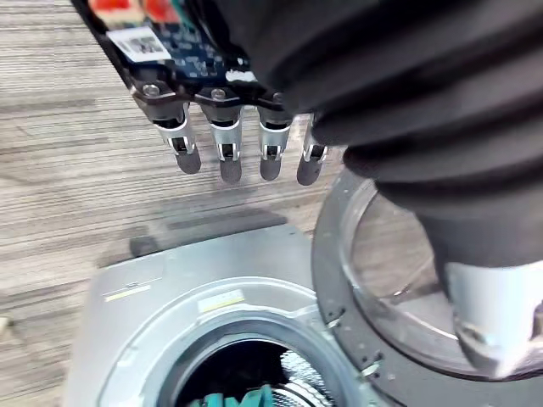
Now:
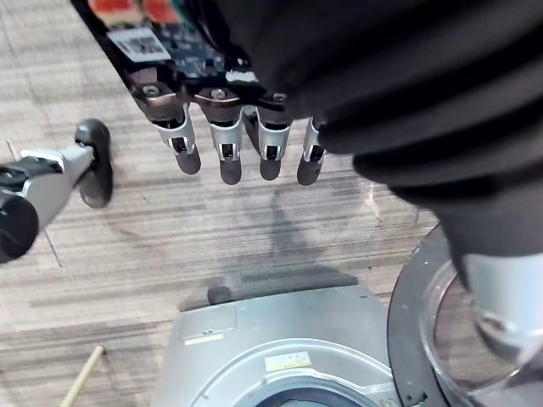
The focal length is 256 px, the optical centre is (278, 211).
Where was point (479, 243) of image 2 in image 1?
on the gripper
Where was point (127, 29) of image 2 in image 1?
on the gripper
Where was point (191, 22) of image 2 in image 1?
on the gripper
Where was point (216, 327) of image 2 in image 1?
[142, 279]
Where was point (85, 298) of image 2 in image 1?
out of view
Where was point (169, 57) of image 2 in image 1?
on the gripper
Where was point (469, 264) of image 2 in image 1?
on the gripper
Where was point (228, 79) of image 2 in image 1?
on the gripper
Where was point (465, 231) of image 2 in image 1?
on the gripper
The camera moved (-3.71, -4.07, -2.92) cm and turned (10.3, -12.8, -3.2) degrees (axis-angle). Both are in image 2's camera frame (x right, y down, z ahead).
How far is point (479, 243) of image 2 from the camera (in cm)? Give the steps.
In image 1: it moves with the camera, so can't triangulate
Depth ~ 6.6 cm
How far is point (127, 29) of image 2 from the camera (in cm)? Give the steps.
In image 1: it moves with the camera, so can't triangulate
Depth ~ 7.2 cm
